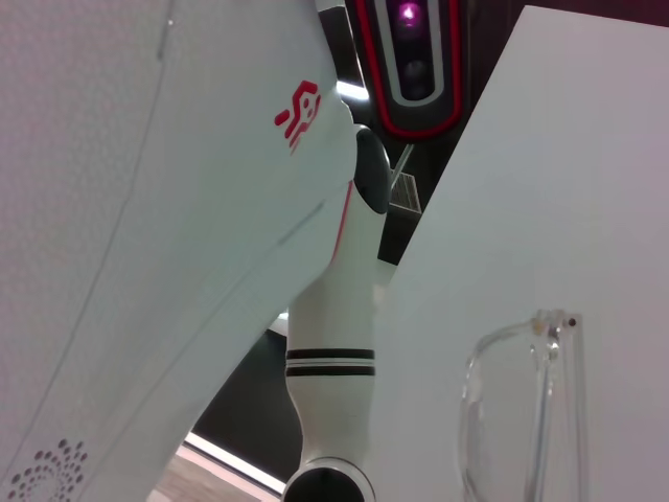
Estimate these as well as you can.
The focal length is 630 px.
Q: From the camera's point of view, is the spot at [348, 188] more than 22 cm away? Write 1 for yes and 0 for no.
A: 1
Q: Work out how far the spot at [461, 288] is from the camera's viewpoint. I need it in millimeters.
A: 853 mm
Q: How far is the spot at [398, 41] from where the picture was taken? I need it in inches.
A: 10.5 in
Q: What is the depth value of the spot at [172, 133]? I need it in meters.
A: 0.212 m
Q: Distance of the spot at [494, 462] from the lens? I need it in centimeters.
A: 76.6 cm
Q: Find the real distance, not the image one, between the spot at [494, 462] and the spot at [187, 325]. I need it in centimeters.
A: 59.1 cm
